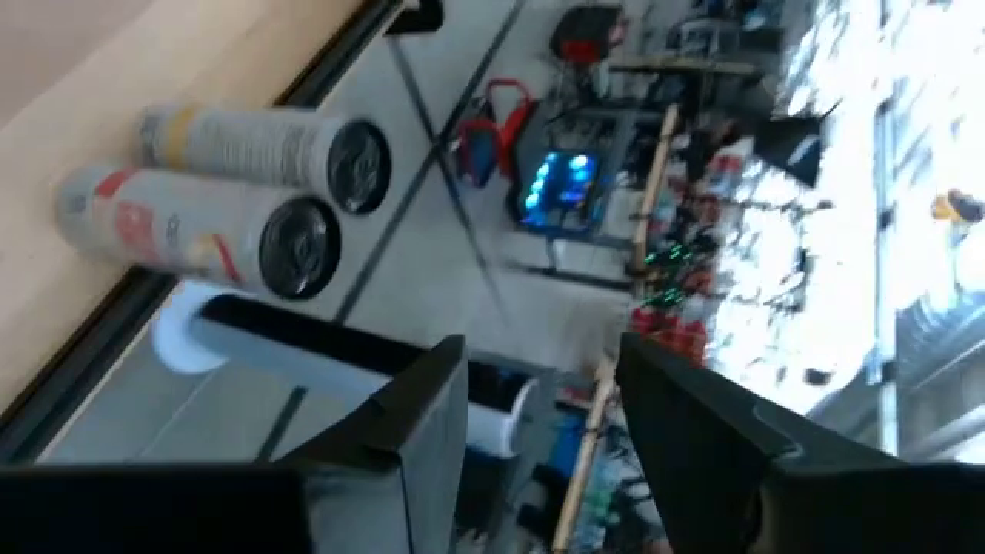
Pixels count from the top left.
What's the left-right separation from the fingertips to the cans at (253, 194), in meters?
Left 0.121 m.
